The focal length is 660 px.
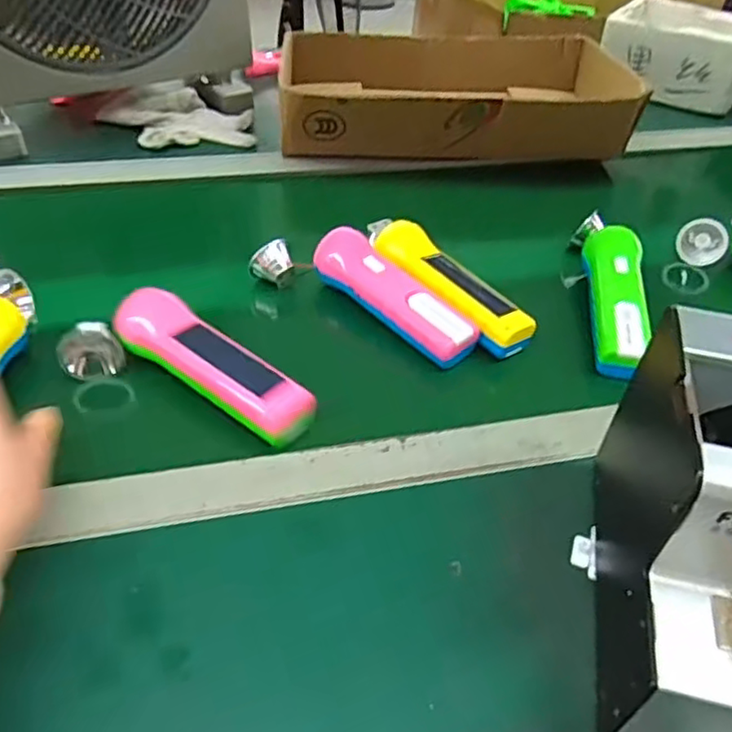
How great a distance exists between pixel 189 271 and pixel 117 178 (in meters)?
0.280

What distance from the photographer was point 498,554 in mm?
401

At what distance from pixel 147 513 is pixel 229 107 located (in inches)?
22.83

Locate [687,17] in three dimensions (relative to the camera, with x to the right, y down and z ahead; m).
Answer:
(0.454, -0.492, 0.927)

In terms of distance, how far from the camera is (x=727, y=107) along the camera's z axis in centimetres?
88.2

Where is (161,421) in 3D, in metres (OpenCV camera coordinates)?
(-0.163, 0.044, 0.522)

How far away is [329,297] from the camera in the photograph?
0.599 m

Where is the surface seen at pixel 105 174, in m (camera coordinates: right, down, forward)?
(-0.290, -0.213, 0.731)

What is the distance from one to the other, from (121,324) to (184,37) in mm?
454

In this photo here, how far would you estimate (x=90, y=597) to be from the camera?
36.2 cm

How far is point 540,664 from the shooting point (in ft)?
1.155

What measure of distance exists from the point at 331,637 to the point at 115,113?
669 mm

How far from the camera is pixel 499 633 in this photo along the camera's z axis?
0.364 meters

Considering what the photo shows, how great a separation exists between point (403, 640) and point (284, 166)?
22.09 inches

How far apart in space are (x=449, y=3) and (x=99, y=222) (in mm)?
737

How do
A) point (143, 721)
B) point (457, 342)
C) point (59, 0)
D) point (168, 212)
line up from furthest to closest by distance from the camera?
point (168, 212) > point (59, 0) > point (457, 342) > point (143, 721)

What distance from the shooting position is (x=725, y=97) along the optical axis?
86.5cm

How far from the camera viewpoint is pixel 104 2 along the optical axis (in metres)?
0.700

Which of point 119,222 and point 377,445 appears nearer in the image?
point 377,445

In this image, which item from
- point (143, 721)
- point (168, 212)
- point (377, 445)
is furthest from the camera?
point (168, 212)

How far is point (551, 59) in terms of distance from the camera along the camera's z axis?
857 mm

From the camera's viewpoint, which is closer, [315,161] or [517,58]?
[315,161]

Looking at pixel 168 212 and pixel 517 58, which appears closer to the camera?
pixel 517 58
